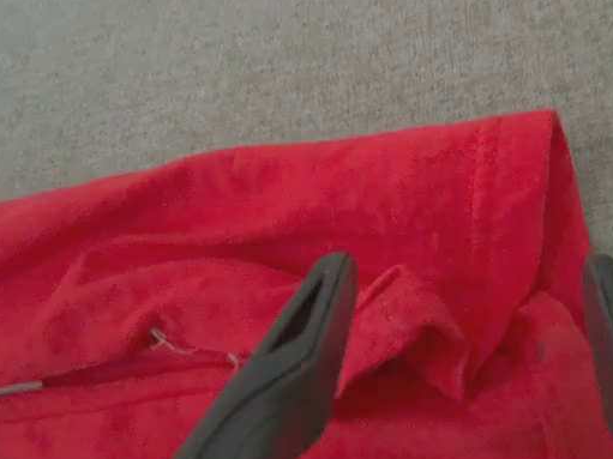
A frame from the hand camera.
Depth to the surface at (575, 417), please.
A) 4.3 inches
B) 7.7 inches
A

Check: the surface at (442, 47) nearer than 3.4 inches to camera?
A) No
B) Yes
A

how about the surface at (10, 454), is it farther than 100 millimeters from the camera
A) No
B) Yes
B

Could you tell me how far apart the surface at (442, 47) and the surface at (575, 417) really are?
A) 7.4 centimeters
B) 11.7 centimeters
B

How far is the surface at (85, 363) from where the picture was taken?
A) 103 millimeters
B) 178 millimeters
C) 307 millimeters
B

